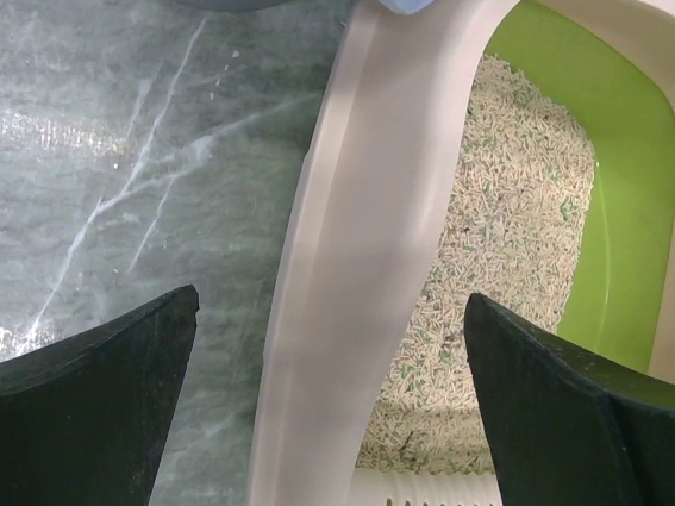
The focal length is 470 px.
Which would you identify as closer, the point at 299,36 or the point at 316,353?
the point at 316,353

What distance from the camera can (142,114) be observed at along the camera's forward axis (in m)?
0.26

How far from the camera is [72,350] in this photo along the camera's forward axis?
0.308 feet

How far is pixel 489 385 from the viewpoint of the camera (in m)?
0.12

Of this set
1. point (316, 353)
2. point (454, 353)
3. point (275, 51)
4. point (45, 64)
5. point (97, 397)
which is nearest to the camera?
point (97, 397)

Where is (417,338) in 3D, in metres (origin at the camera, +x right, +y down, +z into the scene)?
(0.057, 0.061, 0.335)

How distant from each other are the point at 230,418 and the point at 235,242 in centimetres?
11.0

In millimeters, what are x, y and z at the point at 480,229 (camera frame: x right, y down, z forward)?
(104, -17, 335)

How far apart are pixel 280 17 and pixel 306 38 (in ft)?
0.07

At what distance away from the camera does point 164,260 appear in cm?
27.1

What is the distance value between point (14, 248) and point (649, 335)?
1.392ft

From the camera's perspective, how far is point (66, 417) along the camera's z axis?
0.272ft

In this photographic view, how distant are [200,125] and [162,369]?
0.607ft

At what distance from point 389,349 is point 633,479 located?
12.1 cm

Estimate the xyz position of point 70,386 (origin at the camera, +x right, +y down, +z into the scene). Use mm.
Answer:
(-48, 24, 84)

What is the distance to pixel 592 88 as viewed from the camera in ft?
1.08

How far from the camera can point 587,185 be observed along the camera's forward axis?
0.38m

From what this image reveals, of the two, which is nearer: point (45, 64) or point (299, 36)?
point (45, 64)

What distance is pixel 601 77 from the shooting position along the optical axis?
31.5 cm

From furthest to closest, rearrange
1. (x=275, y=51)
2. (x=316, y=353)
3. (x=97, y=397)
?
(x=275, y=51), (x=316, y=353), (x=97, y=397)

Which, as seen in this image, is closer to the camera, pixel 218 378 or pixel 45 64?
pixel 45 64

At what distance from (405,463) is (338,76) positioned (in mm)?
264

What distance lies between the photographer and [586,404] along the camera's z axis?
7.2 cm
